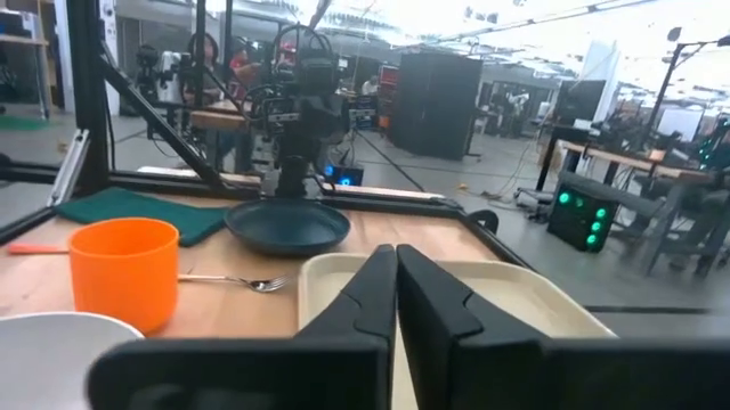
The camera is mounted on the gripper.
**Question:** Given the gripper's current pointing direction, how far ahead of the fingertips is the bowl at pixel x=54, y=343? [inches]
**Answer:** 4.0

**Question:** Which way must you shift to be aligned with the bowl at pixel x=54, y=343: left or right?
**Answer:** left

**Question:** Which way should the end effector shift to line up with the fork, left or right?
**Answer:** left

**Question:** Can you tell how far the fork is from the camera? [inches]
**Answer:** 17.9

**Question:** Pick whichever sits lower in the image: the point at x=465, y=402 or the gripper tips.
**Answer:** the point at x=465, y=402

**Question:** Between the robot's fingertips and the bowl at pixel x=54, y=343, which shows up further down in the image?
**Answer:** the bowl at pixel x=54, y=343

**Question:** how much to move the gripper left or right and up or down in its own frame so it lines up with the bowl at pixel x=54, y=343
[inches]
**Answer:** 8.7 left, 4.8 down

